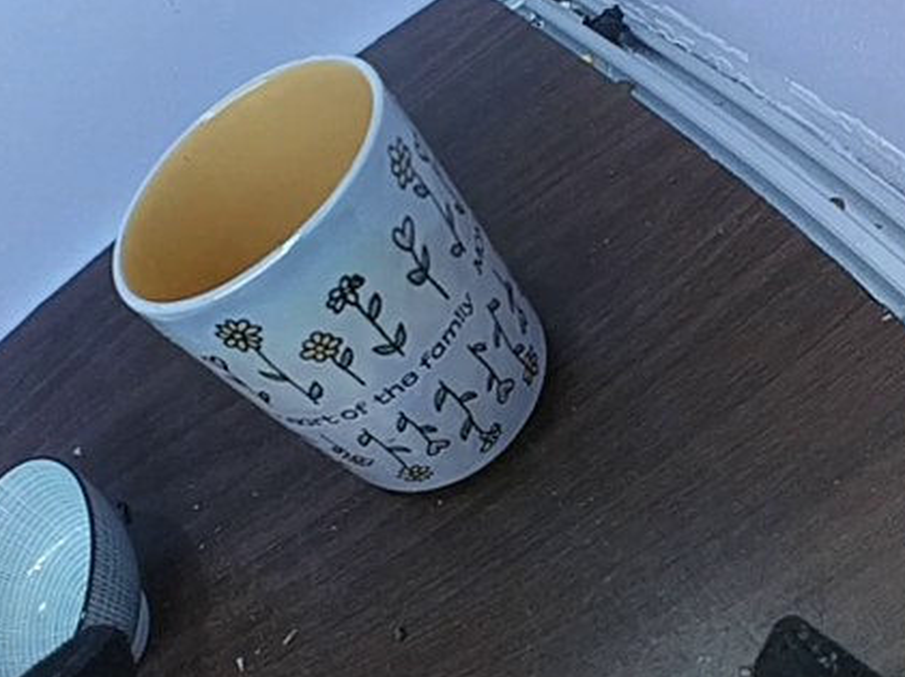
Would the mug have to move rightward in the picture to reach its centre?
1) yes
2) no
1
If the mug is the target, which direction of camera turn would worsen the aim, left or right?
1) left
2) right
2
